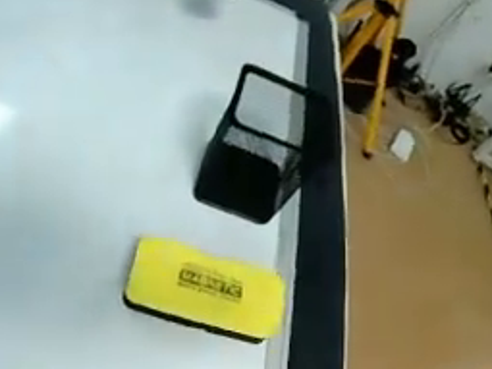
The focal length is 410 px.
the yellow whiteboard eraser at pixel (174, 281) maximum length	108 millimeters
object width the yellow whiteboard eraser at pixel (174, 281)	50 millimeters
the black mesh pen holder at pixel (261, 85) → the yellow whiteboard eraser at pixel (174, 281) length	164 millimeters
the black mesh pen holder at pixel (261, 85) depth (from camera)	311 millimeters
